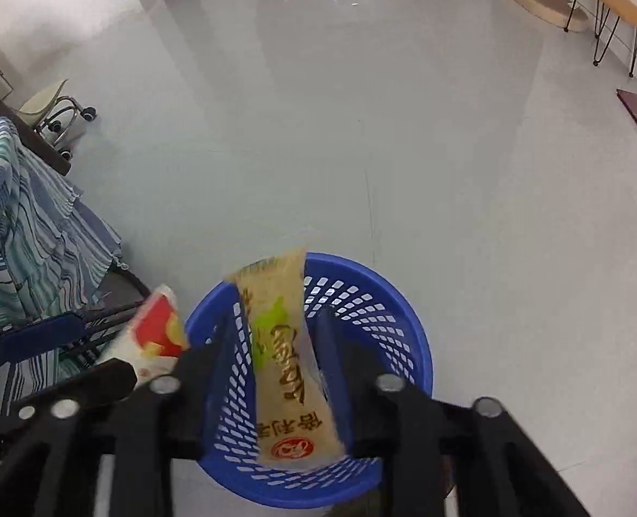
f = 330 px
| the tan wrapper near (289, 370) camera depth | 11.9 cm |
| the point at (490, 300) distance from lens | 53.9 cm |
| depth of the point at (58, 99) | 89.1 cm |
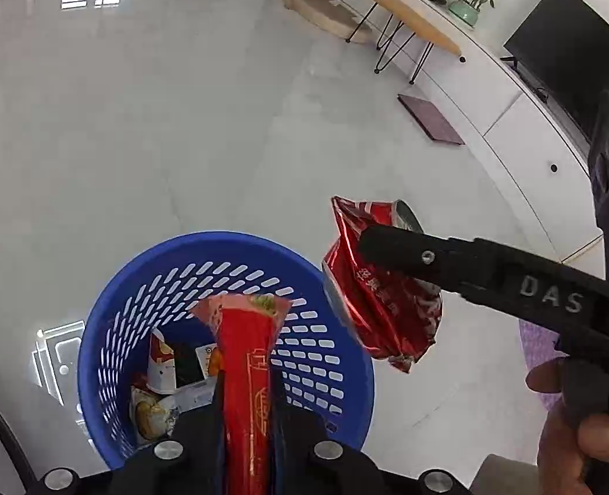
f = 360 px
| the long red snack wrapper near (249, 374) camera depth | 9.5 cm |
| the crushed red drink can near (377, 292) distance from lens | 14.6 cm |
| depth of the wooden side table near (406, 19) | 122.7 cm |
